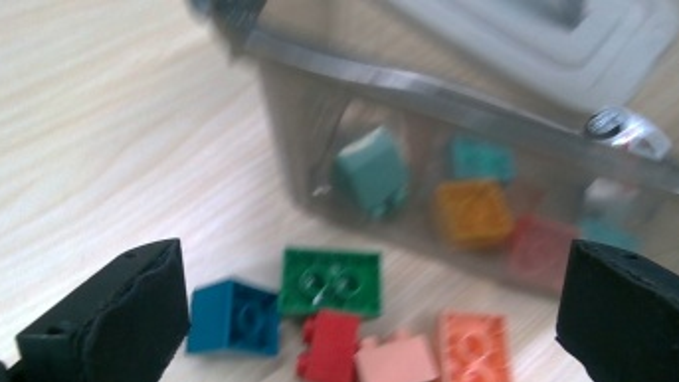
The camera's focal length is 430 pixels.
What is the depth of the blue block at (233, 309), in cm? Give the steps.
Physical size ≈ 3.1 cm
Endpoints: (232, 349), (235, 282)
Size in the image = √((235 - 232)² + (349 - 282)²) = 67 px
Distance from the camera = focal length · physical size / size in the image = 430 · 3.1 / 67 = 19.9 cm
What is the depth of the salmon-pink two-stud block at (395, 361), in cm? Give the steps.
Physical size ≈ 3.3 cm
Endpoints: (357, 370), (431, 354)
Size in the image = √((431 - 357)² + (370 - 354)²) = 76 px
Distance from the camera = focal length · physical size / size in the image = 430 · 3.3 / 76 = 18.7 cm
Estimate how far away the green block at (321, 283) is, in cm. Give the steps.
Physical size ≈ 4.7 cm
Endpoints: (284, 283), (381, 283)
Size in the image = 381 - 284 = 97 px
Distance from the camera = focal length · physical size / size in the image = 430 · 4.7 / 97 = 20.8 cm
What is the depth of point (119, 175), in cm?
24.6
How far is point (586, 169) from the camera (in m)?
0.116
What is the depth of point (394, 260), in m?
0.238
